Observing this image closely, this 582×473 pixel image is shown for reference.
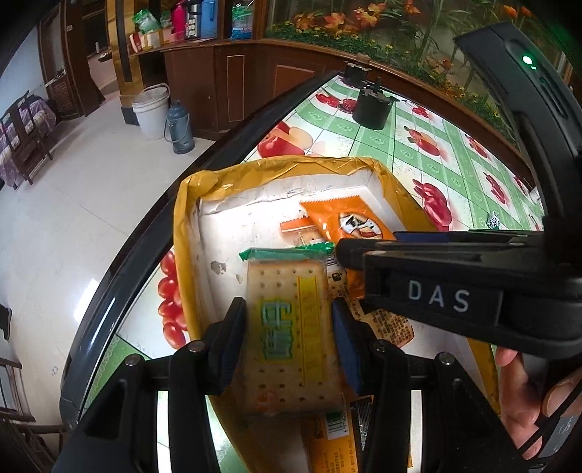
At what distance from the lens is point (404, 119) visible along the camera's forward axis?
1.215 ft

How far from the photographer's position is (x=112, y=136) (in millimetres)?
1440

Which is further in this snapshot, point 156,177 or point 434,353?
point 156,177

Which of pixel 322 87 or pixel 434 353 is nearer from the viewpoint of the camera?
pixel 434 353

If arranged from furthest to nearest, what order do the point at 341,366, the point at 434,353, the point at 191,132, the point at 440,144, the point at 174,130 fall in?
the point at 191,132 → the point at 174,130 → the point at 440,144 → the point at 434,353 → the point at 341,366

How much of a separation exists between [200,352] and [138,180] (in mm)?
1548

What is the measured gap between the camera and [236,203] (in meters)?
0.181

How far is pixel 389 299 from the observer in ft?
0.210

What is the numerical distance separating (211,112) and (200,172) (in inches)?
55.74

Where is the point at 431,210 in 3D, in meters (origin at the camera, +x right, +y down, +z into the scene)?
(0.174, -0.041, 0.232)

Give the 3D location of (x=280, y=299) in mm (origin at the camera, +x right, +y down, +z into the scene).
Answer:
(-5, 28, 112)

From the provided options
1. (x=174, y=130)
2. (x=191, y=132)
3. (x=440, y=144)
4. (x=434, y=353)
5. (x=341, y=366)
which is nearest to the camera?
(x=341, y=366)

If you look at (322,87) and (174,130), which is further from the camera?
(174,130)

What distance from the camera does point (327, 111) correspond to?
1.062 ft

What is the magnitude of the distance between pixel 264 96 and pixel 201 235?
4.534 ft

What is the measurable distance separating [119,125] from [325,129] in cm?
243.5

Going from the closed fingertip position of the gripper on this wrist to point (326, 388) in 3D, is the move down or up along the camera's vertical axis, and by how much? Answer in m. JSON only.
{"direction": "down", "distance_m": 0.030}

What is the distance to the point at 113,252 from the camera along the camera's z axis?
3.059 feet

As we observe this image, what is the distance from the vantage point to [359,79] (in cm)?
41.5

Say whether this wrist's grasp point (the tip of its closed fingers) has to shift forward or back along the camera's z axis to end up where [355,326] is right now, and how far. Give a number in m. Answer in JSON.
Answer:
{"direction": "back", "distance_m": 0.041}

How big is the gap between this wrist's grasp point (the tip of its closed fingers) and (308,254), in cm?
3.1

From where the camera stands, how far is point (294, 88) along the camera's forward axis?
0.380m

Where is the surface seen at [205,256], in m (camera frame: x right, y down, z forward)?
(-0.063, 0.009, 0.160)

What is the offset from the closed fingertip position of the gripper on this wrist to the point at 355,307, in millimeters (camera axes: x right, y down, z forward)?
(44, 7, 9)

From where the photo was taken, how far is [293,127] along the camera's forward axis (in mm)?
270

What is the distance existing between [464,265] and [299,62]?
53.37 inches

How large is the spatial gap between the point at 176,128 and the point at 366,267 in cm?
150.0
